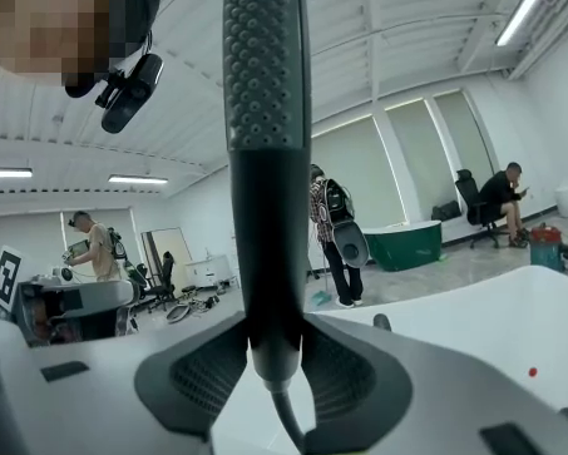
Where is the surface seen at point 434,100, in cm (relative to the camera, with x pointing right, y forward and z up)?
(280.8, 256.5, 227.9)

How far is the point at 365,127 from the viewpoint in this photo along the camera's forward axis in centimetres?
325.6

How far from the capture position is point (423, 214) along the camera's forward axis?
302.6 cm

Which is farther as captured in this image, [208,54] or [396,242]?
[396,242]

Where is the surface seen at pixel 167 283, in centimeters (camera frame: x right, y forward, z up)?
(-253.2, 365.0, -126.2)

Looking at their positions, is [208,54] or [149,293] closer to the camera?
[208,54]

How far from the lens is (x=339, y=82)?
2552 mm

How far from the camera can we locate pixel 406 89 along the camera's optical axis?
8.979 feet

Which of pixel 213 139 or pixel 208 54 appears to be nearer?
pixel 208 54

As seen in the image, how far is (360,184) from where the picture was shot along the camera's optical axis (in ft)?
11.372

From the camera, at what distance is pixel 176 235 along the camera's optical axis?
492.6cm

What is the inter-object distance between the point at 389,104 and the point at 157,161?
15.229 feet

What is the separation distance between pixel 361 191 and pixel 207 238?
3911mm

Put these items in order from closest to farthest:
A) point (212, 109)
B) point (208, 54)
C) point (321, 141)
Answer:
1. point (208, 54)
2. point (212, 109)
3. point (321, 141)

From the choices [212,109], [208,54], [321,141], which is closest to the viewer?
[208,54]

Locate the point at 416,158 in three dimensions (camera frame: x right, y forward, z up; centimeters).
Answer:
(241.6, 293.6, 121.7)

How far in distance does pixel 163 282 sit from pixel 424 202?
5.447 meters

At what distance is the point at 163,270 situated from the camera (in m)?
3.631

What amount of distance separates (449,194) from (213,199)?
5097 mm

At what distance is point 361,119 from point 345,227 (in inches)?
105.56

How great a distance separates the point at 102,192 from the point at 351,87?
607.3 cm

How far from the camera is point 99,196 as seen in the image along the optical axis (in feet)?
11.576

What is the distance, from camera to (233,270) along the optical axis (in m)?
4.502
